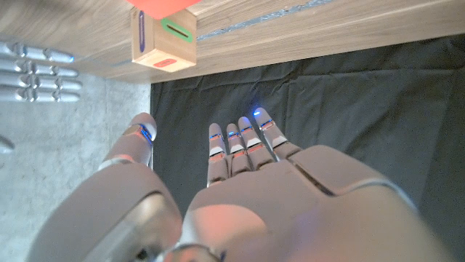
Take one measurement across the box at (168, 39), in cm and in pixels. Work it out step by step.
Actual size ≈ 11.5 cm
Edge pixels: (132, 39), (196, 40)
Apparent size = √((196 - 132)² + (40 - 39)²) = 64 px
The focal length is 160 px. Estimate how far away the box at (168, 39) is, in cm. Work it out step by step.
Depth = focal length · actual size / apparent size = 160 · 11.5 / 64 = 28.8 cm
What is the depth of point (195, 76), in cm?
74.9
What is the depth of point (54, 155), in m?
0.694
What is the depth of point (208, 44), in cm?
44.9
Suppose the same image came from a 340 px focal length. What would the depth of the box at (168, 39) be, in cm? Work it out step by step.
Depth = focal length · actual size / apparent size = 340 · 11.5 / 64 = 61.1 cm
